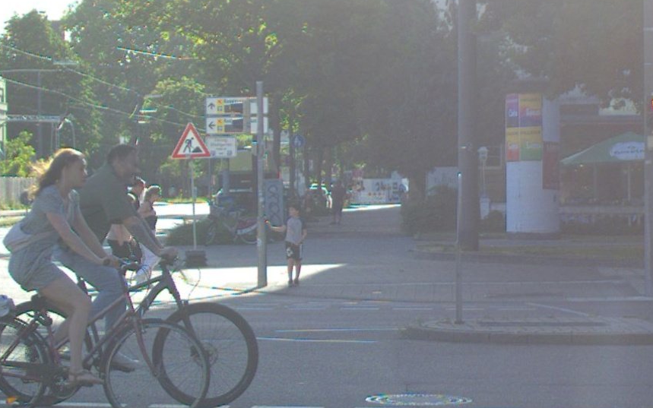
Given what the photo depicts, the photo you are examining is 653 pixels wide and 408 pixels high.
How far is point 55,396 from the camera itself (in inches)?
666

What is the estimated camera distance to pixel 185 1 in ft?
259

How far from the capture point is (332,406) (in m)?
18.6

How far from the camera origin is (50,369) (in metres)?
16.7

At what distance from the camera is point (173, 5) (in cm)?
7893

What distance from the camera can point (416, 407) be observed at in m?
18.6

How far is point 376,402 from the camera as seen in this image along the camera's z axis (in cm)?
1874

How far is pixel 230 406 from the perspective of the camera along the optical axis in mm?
18537
